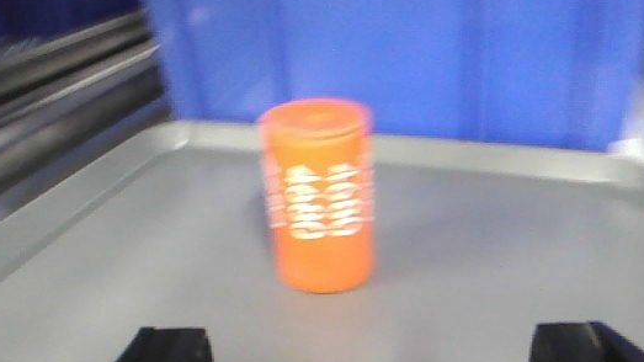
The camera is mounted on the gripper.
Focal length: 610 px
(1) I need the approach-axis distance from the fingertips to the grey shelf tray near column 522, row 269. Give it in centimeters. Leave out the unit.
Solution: 17.4
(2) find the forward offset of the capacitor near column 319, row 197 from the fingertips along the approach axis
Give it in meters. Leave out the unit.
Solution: 0.148
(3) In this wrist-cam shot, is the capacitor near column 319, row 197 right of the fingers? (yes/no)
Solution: no
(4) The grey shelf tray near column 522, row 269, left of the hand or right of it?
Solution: right
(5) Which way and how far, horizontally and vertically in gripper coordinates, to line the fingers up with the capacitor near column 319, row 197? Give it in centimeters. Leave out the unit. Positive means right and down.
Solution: (-1.7, 2.4)
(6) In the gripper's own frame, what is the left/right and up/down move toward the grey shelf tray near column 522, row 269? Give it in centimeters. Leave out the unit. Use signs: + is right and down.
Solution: (8.4, 7.4)
